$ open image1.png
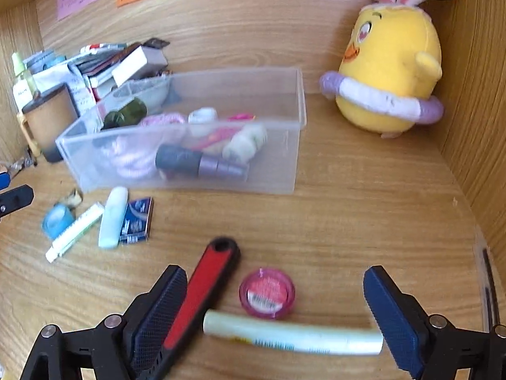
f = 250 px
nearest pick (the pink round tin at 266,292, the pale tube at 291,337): pale tube
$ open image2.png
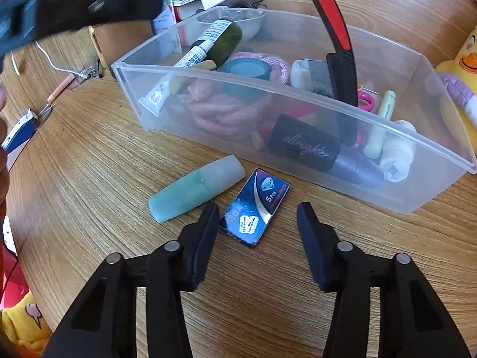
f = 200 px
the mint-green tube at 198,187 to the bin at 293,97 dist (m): 0.086
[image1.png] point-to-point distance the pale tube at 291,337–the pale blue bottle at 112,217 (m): 0.185
